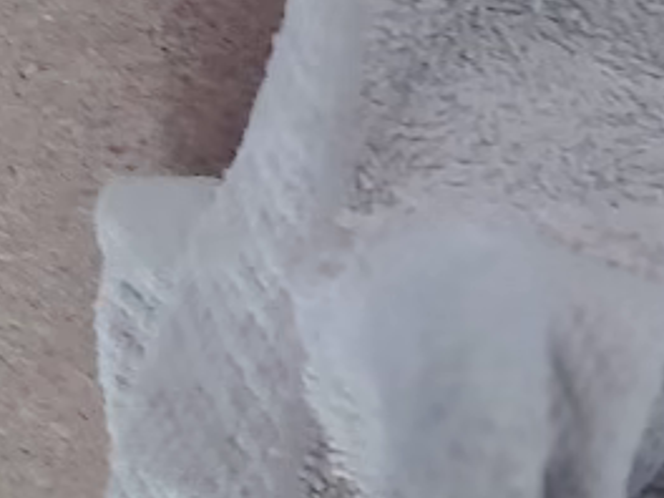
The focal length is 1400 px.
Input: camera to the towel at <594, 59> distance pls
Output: Roughly 5.3 inches from the viewpoint.
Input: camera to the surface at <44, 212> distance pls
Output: Roughly 6.6 inches from the viewpoint.
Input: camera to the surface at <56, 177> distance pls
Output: Roughly 6.5 inches from the viewpoint.
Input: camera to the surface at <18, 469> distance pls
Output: Roughly 7.1 inches from the viewpoint.
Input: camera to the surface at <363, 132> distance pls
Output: Roughly 5.3 inches from the viewpoint.
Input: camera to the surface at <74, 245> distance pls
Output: Roughly 6.6 inches from the viewpoint.
